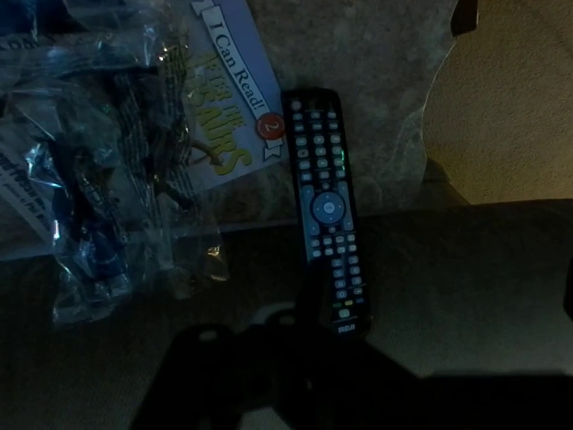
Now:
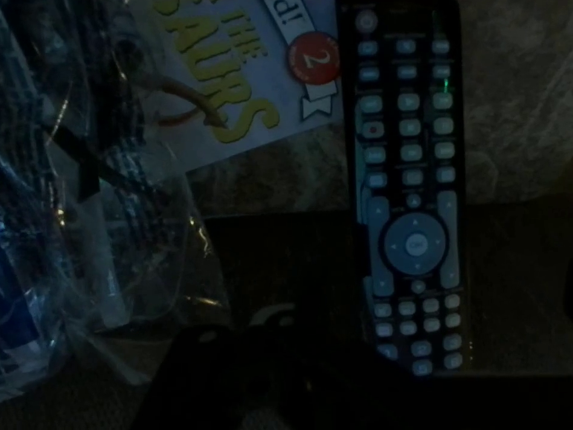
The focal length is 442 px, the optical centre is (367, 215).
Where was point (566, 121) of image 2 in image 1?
[412, 156]
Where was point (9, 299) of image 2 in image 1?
[112, 251]
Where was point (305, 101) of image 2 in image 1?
[266, 149]
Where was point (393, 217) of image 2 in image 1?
[316, 194]
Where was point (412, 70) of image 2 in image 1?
[319, 125]
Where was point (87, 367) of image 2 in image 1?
[148, 296]
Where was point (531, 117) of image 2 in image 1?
[392, 155]
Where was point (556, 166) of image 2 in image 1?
[414, 184]
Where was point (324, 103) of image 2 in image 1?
[276, 150]
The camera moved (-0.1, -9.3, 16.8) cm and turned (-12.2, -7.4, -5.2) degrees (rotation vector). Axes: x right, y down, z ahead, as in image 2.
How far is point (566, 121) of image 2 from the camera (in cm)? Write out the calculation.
Match in image 1: (412, 156)
Lens distortion: small
With the camera's turn undone = (412, 156) rotated by (12.2, 7.4, 5.2) degrees = (485, 61)
Parallax in x = 485 - 566 = -81 px
Pixels from centre = 485 - 367 = 118 px
Depth = (focal length × move right - pixels from centre × move ahead) / parallax = (442 × (-0.1) - 118 × 16.8) / (-81) = (-44.2 - 1982.4) / (-81) = -2026.6 / (-81) = 25.0 cm
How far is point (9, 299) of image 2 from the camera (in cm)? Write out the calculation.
Match in image 1: (112, 251)
Lens distortion: small
With the camera's turn undone = (112, 251) rotated by (12.2, 7.4, 5.2) degrees = (183, 137)
Parallax in x = 183 - 9 = 174 px
Pixels from centre = 183 - 367 = -184 px
Depth = (focal length × move right - pixels from centre × move ahead) / parallax = (442 × (-0.1) - (-184) × 16.8) / 174 = (-44.2 - (-3091.2)) / 174 = 3047 / 174 = 17.5 cm
